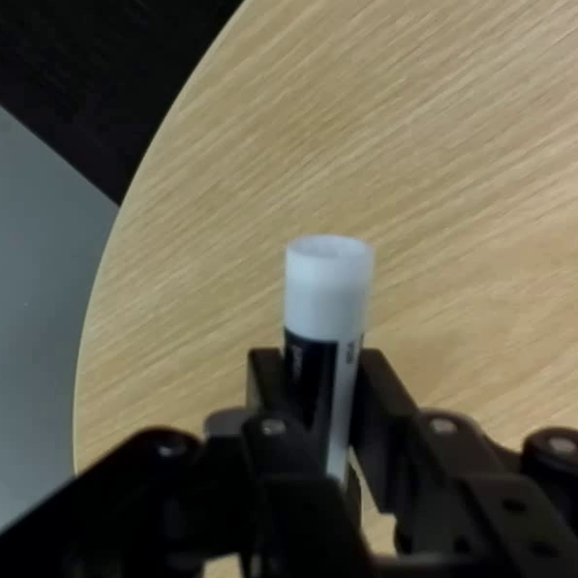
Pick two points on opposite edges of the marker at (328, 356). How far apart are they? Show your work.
Actual span ≈ 1.6 cm
Opposite edges: (284, 351), (358, 361)
Span in pixels = sqrt((358 - 284)^2 + (361 - 351)^2) = 75 px
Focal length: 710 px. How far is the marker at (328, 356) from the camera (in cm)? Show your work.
Depth = focal length * actual span / span in pixels = 710 * 1.6 / 75 = 15.1 cm
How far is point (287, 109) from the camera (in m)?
0.279
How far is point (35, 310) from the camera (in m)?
0.736
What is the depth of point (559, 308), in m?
0.294
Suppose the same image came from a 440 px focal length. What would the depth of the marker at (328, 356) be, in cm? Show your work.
Depth = focal length * actual span / span in pixels = 440 * 1.6 / 75 = 9.4 cm
